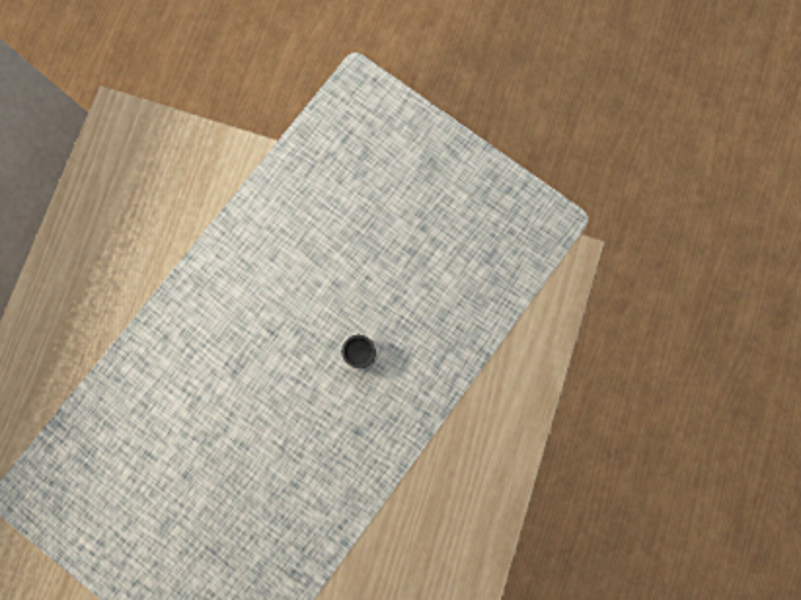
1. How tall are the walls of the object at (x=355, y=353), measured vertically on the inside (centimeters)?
1.7
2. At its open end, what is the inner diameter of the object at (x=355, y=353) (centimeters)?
2.9
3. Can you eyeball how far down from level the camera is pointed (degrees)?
81
